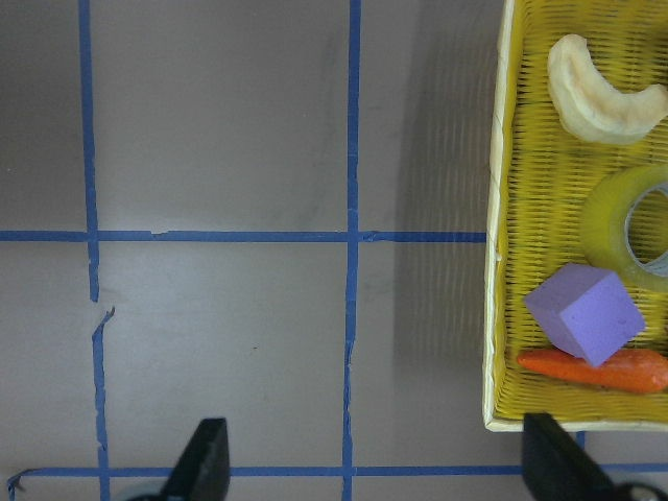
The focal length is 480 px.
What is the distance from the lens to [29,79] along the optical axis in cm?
43.1

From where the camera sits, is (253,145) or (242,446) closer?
(253,145)

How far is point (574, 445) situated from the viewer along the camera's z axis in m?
0.12

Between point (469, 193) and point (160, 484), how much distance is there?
1.369ft

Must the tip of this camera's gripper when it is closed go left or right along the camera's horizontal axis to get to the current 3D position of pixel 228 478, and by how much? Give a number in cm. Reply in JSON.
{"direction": "left", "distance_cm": 4.5}

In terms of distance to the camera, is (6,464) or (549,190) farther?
(6,464)

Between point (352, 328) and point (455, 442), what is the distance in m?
0.16

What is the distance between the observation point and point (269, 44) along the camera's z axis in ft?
1.41

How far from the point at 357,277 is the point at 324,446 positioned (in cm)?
17.3

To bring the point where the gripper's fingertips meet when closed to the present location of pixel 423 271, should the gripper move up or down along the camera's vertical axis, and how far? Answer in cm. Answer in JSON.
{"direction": "up", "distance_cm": 3.9}

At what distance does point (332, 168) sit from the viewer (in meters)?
0.45

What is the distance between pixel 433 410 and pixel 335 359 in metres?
0.11

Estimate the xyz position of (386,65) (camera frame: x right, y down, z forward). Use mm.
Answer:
(46, -168, 436)

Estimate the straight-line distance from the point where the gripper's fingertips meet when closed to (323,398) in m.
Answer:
0.33

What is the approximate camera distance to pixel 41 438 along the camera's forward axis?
476 millimetres

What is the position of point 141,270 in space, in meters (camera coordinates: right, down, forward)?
(-0.182, 0.017, 0.455)

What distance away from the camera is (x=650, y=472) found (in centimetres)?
49.6

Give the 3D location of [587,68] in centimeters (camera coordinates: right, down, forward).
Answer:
(21.0, -15.4, 40.3)

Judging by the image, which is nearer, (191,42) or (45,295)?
(191,42)

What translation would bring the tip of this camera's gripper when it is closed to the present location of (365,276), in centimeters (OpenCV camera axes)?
(1.7, -3.5, 30.0)

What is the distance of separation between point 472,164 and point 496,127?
2.78 inches

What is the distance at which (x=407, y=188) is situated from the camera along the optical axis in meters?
0.45

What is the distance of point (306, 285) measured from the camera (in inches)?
18.11

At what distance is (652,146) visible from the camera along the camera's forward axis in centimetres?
44.9

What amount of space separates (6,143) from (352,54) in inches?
12.72
